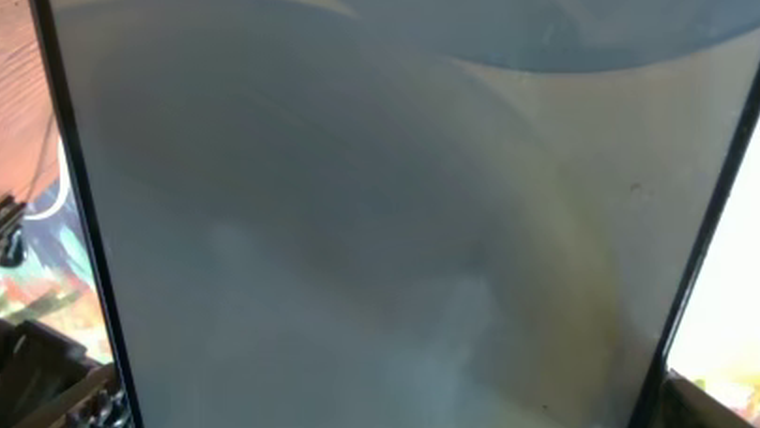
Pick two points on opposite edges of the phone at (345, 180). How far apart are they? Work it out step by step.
Physical size ~ 7.4 cm
Edge pixels: (74, 180), (730, 180)
Apparent size = 730 - 74 = 656 px
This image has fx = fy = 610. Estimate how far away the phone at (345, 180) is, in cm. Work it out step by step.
Depth = focal length * physical size / apparent size = 610 * 7.4 / 656 = 6.9 cm
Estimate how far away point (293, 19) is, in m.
0.062
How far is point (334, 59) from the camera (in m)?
0.064
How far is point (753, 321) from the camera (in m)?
1.099
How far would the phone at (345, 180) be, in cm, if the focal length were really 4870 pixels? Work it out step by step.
Depth = focal length * physical size / apparent size = 4870 * 7.4 / 656 = 54.9 cm
